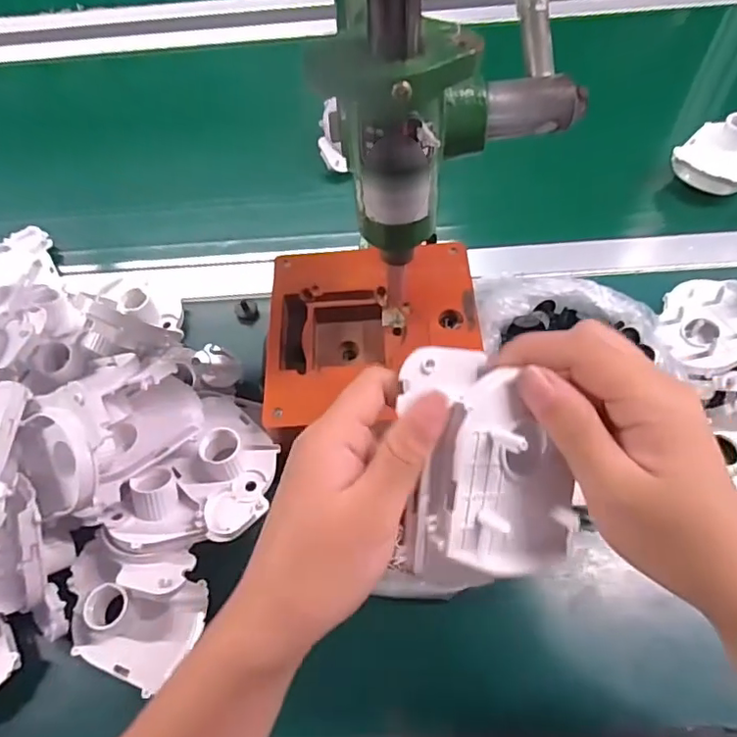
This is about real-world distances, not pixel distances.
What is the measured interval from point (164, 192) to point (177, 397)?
1.65m

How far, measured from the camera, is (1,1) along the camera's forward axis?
111.1 cm

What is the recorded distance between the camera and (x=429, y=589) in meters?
0.36

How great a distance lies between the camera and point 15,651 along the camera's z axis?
35.4cm

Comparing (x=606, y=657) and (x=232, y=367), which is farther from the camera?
(x=232, y=367)

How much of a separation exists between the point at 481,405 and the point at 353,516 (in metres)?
0.07

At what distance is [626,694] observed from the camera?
0.34 m

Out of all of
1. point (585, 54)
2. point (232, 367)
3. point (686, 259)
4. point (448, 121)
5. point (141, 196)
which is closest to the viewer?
point (448, 121)

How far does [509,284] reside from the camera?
1.493 feet

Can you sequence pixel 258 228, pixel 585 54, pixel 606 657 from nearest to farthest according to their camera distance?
1. pixel 606 657
2. pixel 585 54
3. pixel 258 228

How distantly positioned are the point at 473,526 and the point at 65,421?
244 mm

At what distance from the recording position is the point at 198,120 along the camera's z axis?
177.7cm

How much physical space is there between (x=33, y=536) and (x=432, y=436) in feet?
0.88

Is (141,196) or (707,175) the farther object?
(141,196)

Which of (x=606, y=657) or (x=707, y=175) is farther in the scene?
(x=707, y=175)

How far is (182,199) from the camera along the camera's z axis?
1884mm

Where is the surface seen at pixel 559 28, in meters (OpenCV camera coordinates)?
(0.334, -0.594, 0.980)

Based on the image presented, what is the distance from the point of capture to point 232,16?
0.95 metres

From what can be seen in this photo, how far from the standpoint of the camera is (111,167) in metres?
1.69

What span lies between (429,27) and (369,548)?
21.6 centimetres

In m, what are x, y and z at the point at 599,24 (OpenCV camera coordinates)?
(0.404, -0.601, 0.980)

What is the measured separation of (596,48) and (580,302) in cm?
78.9

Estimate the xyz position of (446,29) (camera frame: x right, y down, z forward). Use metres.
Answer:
(0.033, -0.144, 0.238)
